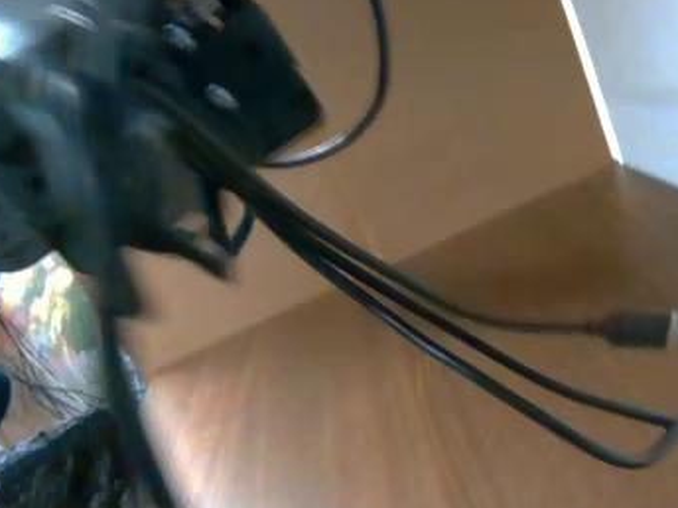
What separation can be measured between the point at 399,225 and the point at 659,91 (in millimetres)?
413

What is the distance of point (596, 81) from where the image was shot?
90.5cm

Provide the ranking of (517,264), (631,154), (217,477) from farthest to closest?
(631,154) → (517,264) → (217,477)

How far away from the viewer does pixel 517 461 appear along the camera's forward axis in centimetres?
51.0

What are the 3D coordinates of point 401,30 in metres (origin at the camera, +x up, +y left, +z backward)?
(0.315, -0.088, -0.881)

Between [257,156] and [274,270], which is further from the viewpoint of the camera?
[274,270]

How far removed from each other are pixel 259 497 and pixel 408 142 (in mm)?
522

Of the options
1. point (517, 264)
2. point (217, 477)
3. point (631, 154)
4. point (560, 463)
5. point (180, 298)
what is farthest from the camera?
point (180, 298)

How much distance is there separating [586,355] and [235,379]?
1.557 ft

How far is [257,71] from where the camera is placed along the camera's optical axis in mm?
227

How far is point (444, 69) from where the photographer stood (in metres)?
0.899

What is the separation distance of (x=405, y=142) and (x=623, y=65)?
324 millimetres

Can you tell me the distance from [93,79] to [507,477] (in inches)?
17.39

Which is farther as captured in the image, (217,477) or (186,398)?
(186,398)

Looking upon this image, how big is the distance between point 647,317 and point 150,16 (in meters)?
0.543

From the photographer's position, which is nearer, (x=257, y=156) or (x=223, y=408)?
(x=257, y=156)

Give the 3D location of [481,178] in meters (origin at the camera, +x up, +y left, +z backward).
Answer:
(0.115, -0.218, -0.949)

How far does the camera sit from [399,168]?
37.06 inches

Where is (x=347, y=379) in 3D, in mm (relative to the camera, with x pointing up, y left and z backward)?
(-142, -13, -748)

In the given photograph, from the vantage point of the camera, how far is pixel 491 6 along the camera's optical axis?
874 millimetres

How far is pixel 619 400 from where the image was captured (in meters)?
0.512

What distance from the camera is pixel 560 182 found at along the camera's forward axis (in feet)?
3.137

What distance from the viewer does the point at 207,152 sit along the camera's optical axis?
16.5cm
